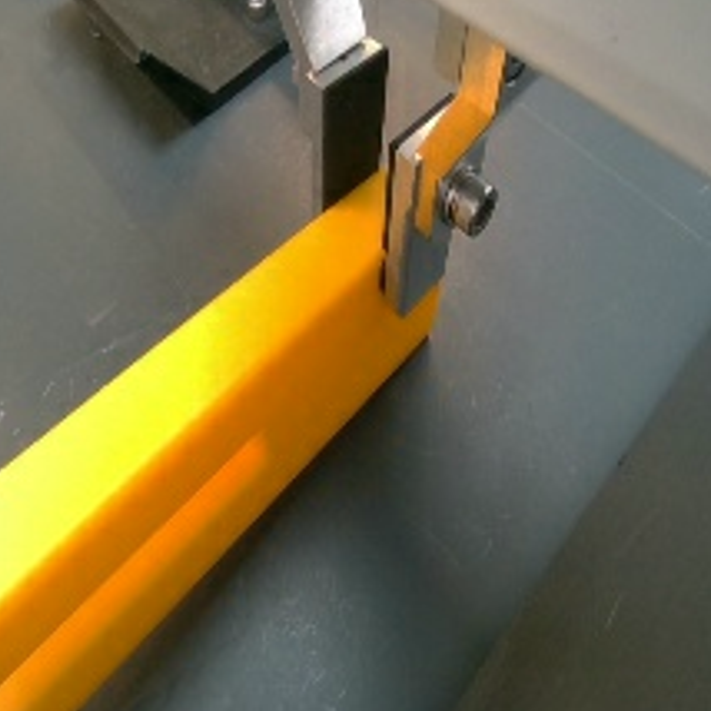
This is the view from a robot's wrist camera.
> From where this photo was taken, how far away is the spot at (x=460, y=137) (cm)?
12.5 cm.
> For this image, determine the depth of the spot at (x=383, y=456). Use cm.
17.3 cm.
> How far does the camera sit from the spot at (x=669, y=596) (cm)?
12.2 cm.
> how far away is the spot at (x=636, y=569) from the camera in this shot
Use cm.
13.2 cm.
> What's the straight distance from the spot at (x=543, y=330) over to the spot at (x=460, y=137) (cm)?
8.6 cm.
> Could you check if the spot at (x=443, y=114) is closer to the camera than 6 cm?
No.
